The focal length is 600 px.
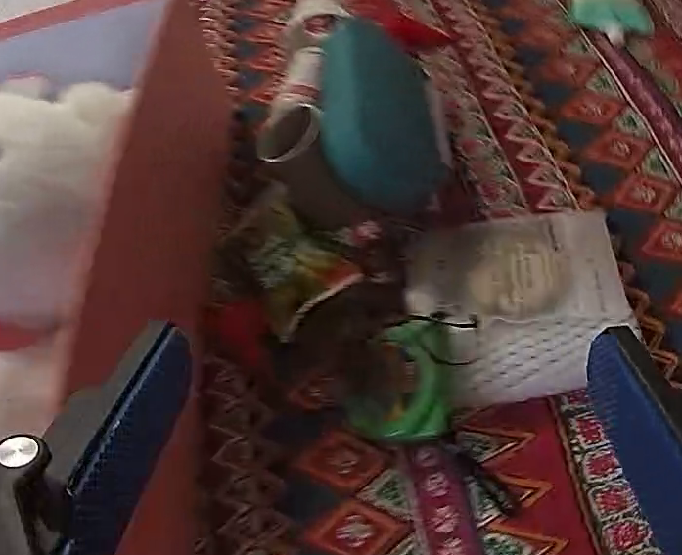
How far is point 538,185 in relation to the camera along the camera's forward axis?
0.33m

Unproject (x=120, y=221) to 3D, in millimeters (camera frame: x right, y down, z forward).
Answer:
(-89, -20, 232)

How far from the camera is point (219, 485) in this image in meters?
0.28

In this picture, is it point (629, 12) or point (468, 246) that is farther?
point (629, 12)

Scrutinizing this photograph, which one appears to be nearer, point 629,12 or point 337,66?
point 337,66

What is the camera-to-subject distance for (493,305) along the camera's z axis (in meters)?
0.29

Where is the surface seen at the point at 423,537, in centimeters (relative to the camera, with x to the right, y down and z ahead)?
(3.4, 11.6, 24.7)

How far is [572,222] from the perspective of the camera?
308mm

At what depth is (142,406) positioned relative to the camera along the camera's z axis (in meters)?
0.10

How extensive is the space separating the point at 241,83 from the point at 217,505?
11.40 inches

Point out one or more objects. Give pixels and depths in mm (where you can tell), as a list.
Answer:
- pink box [147, 191]: 259 mm
- teal case [384, 121]: 284 mm
- white packet [528, 288]: 289 mm
- tube [300, 63]

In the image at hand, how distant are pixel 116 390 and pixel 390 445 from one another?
0.19 meters

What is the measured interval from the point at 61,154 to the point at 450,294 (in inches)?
7.60

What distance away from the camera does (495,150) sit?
0.35 meters

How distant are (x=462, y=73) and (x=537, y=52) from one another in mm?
59

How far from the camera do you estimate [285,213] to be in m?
0.32

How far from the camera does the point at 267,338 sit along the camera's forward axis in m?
0.31

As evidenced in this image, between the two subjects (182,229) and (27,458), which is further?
(182,229)
